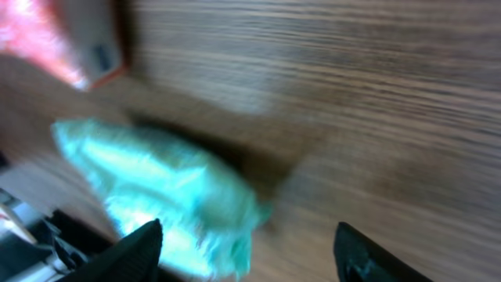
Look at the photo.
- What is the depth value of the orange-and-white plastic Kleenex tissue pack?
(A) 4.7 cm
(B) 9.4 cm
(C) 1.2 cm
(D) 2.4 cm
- B
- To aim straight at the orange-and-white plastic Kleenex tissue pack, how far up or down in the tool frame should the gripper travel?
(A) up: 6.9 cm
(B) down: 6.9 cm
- A
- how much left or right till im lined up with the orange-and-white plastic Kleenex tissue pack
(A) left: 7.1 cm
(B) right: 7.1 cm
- A
